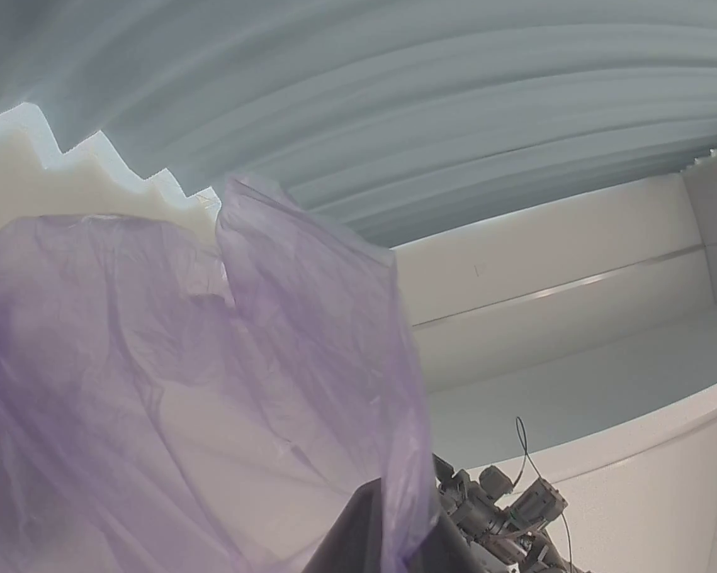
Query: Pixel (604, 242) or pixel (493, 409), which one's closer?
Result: pixel (493, 409)
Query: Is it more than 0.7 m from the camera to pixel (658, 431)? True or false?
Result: true
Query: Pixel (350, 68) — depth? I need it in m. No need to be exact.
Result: approximately 0.6 m
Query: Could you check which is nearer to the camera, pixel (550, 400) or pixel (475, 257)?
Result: pixel (550, 400)
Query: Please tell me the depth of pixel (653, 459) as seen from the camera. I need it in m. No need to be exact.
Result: approximately 1.6 m
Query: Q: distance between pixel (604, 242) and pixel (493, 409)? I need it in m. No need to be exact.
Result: approximately 1.4 m
